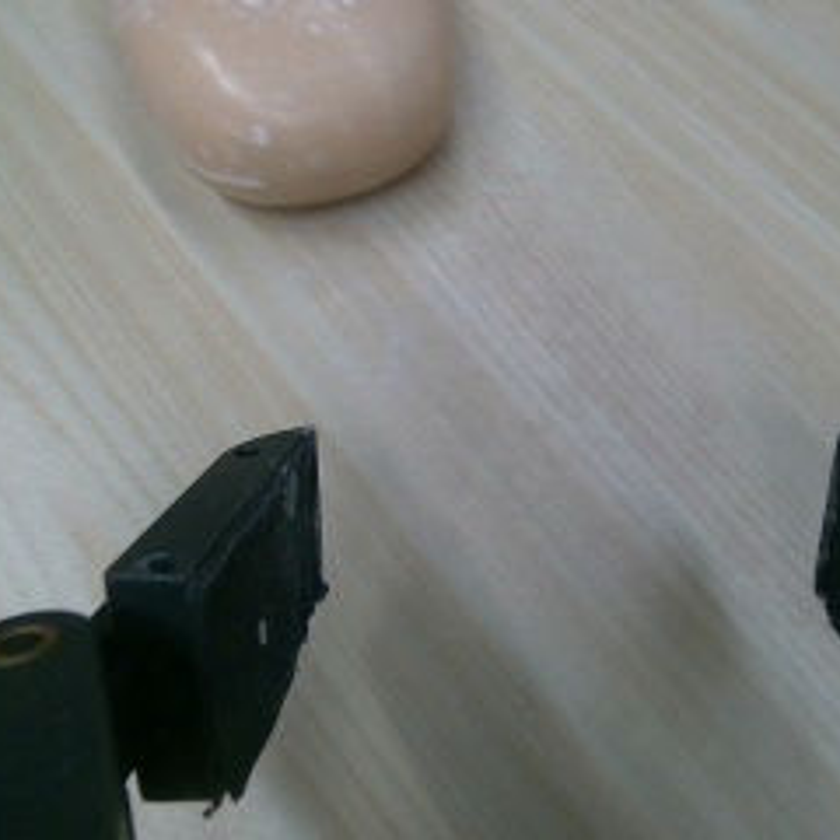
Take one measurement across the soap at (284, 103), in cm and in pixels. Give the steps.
Actual size ≈ 5.0 cm
Edge pixels: (145, 103), (453, 103)
Size in the image = 453 - 145 = 308 px
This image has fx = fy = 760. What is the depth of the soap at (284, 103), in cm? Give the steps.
Distance = focal length × actual size / size in the image = 760 × 5.0 / 308 = 12.3 cm
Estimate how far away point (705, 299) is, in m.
0.140
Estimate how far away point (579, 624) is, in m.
0.121
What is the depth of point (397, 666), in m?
0.117
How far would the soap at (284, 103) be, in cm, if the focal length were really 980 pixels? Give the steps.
Distance = focal length × actual size / size in the image = 980 × 5.0 / 308 = 15.9 cm
